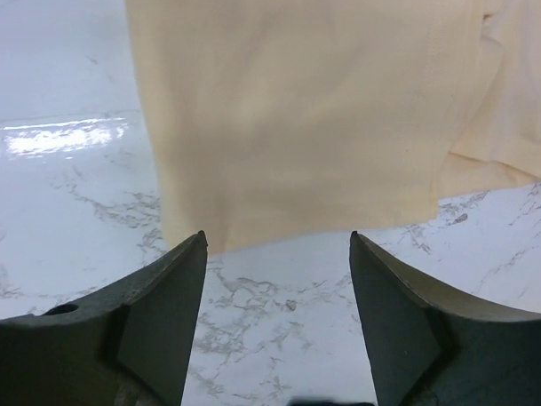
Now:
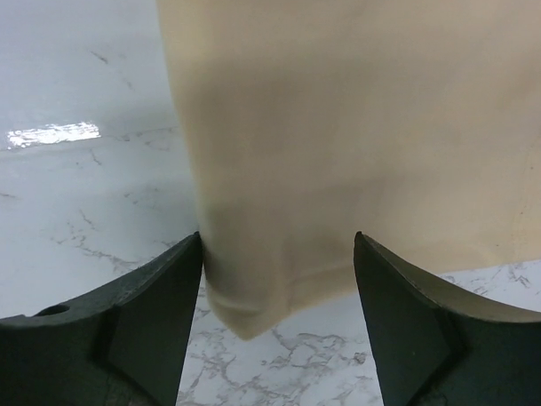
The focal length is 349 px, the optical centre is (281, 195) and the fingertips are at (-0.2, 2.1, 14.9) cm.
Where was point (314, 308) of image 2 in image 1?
[249, 257]
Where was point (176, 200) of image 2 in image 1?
[141, 161]
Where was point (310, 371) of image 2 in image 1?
[250, 313]
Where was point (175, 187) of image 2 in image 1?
[141, 152]
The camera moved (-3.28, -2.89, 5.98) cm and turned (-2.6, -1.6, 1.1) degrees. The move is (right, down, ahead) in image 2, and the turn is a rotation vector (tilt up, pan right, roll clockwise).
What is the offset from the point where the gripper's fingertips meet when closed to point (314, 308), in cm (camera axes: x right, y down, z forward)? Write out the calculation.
Match in image 1: (249, 257)
Lens distortion: small
With the camera's turn undone = (249, 257) rotated by (2.6, 1.6, -1.1) degrees = (260, 241)
Disparity in y = 241 - 308 = -67 px
Pixels from centre = 241 - 195 = 46 px
Depth = (focal length * move down - pixels from centre * move ahead) / disparity = (349 * (-2.89) - 46 * 5.98) / (-67) = (-1008.61 - 275.08) / (-67) = -1283.69 / (-67) = 19.2 cm
Right of the camera = (x - centre x) * depth / focal length = (314 - 281) * 19.2 / 349 = 1.8 cm
Down from the camera = (y - centre y) * depth / focal length = (308 - 195) * 19.2 / 349 = 6.2 cm
From the fingertips = (right, down, depth) - fingertips = (1.8, 6.2, 19.2) - (-0.2, 2.1, 14.9) = (2.0, 4.1, 4.3) cm
Between the fingers? no
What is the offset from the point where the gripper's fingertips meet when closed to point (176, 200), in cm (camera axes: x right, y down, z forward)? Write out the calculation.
Match in image 1: (141, 161)
Lens distortion: small
With the camera's turn undone = (141, 161) rotated by (2.6, 1.6, -1.1) degrees = (151, 148)
Disparity in y = 148 - 200 = -52 px
Pixels from centre = 148 - 195 = -47 px
Depth = (focal length * move down - pixels from centre * move ahead) / disparity = (349 * (-2.89) - (-47) * 5.98) / (-52) = (-1008.61 - (-281.06)) / (-52) = -727.55 / (-52) = 14.0 cm
Right of the camera = (x - centre x) * depth / focal length = (176 - 281) * 14.0 / 349 = -4.2 cm
Down from the camera = (y - centre y) * depth / focal length = (200 - 195) * 14.0 / 349 = 0.2 cm
From the fingertips = (right, down, depth) - fingertips = (-4.2, 0.2, 14.0) - (-0.2, 2.1, 14.9) = (-4.0, -1.9, -0.9) cm
Between the fingers? no
